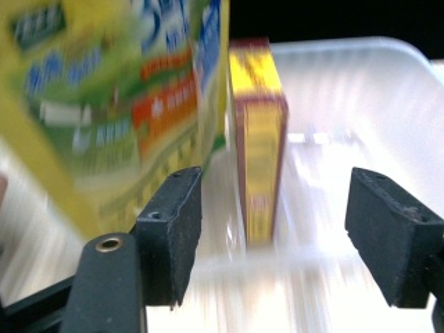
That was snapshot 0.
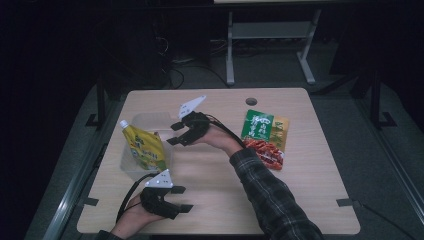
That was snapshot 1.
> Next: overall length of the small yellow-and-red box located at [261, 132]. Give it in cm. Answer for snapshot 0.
12.7
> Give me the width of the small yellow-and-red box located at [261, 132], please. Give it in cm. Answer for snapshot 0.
2.4
